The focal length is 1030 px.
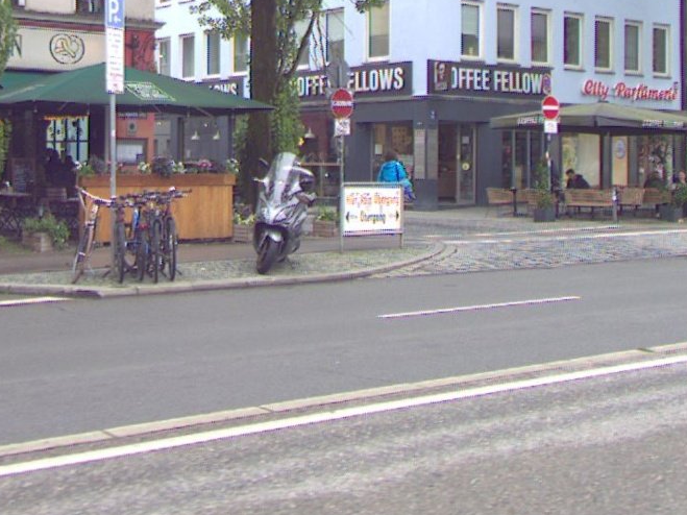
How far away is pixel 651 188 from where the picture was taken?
2908 cm

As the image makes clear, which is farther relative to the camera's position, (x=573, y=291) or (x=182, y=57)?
(x=182, y=57)

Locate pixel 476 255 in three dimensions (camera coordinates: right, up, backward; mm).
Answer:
(1905, 46, -16413)

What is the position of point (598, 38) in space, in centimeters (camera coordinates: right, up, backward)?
(877, 751, -3876)

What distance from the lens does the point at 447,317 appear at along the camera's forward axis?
999 cm

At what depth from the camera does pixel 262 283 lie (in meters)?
12.7

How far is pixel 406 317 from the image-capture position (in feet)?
32.8

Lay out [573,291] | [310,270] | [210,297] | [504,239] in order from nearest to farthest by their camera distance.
[210,297]
[573,291]
[310,270]
[504,239]

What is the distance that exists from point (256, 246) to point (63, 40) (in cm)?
1229

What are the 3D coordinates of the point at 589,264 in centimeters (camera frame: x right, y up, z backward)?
(332, -4, -1567)

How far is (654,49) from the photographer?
41103 millimetres

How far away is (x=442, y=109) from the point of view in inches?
1296

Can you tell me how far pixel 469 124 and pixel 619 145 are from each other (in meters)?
7.48

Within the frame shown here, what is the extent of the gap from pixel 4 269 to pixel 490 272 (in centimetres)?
629

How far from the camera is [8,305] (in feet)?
33.4

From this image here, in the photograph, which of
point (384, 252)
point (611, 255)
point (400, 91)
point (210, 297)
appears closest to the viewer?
point (210, 297)

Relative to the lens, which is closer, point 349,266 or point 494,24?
point 349,266

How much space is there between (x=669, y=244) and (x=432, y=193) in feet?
50.6

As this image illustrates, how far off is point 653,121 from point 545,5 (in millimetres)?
6707

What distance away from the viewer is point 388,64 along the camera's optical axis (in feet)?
108

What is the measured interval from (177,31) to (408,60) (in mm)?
12625

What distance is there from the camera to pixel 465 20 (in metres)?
33.6

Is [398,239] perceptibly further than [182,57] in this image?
No
